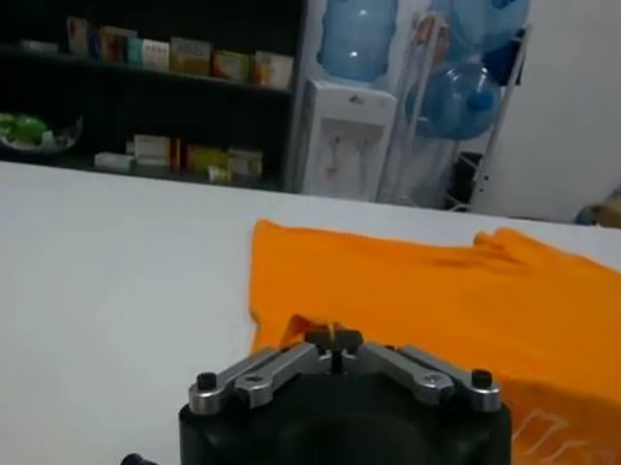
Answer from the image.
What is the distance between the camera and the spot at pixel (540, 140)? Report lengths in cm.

Close to 203.5cm.

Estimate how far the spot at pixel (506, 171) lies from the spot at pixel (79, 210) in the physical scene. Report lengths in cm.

Around 204.0cm.

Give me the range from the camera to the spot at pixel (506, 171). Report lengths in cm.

I'd say 208.5cm.

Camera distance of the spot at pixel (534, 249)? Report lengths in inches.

The depth is 23.8in.

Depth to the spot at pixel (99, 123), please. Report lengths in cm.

Roughly 173.2cm.

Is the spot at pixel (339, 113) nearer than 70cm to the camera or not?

No.

